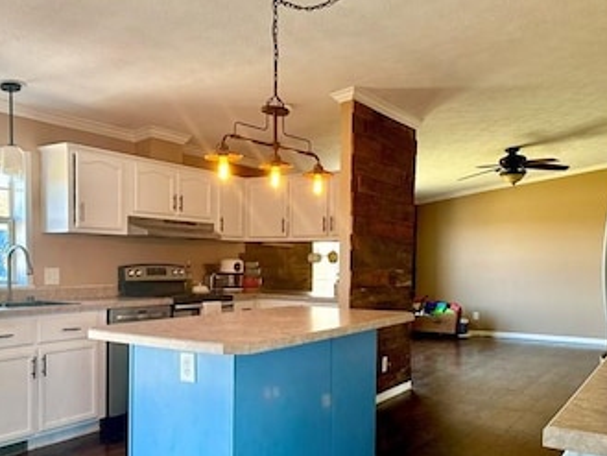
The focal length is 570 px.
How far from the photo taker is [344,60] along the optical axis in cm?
361

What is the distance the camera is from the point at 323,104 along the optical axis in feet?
14.9

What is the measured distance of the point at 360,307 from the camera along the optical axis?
4.45 meters

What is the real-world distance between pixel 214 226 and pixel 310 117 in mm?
1362

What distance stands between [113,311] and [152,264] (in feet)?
3.16

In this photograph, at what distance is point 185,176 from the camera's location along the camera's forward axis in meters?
5.10

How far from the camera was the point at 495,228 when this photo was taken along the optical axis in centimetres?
945

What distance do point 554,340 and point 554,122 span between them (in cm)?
439

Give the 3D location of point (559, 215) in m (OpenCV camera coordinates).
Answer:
(3.87, -0.16, 8.95)

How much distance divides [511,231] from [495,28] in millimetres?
6608

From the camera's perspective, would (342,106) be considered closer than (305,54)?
No

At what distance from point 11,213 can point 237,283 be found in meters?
2.29

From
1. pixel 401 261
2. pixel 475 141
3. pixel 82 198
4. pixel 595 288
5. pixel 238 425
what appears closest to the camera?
pixel 238 425

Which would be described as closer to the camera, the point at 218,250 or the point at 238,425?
the point at 238,425

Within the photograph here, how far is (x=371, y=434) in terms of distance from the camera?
3327 mm

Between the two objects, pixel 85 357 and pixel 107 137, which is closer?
pixel 85 357

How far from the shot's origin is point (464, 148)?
6.50 m

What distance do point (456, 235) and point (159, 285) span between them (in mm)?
6216

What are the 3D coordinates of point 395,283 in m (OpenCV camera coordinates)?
(0.79, 0.50, 5.00)

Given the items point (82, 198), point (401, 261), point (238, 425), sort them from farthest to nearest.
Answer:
1. point (401, 261)
2. point (82, 198)
3. point (238, 425)

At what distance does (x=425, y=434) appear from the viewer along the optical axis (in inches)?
156

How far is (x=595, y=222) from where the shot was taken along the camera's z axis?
28.5 ft

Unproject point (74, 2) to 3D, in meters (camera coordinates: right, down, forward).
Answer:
(-1.07, -1.03, 2.70)
